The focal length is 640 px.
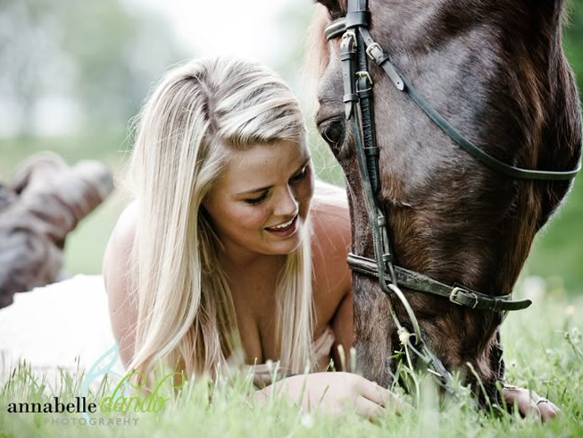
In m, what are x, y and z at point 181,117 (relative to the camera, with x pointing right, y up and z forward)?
(-0.48, 0.44, 2.78)

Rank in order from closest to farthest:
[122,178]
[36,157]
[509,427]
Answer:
[509,427]
[122,178]
[36,157]

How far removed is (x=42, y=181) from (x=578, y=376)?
14.1 ft

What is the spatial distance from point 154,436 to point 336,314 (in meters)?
1.80

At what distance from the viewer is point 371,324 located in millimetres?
2348

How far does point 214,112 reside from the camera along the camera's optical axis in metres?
2.75

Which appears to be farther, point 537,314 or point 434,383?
point 537,314

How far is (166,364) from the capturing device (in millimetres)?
2592

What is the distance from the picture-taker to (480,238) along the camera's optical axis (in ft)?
7.09

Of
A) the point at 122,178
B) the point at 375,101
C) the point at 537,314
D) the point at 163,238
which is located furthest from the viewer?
the point at 537,314

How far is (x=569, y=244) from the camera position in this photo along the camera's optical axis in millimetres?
11834

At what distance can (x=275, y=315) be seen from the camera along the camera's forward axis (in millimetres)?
3190

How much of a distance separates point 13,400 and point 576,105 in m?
2.31

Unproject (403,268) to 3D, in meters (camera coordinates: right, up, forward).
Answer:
(0.39, -0.17, 2.25)

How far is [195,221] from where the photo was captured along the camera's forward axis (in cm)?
278

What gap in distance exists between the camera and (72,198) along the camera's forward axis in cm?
520

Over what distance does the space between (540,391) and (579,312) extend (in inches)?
88.8

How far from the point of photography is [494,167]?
6.81 ft

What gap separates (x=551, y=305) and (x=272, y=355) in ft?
8.90

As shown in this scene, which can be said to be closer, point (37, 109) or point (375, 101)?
point (375, 101)

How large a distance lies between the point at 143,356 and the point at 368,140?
1.27m

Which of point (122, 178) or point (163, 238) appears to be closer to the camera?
point (163, 238)

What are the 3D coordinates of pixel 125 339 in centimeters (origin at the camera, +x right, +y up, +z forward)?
(-77, -56, 298)
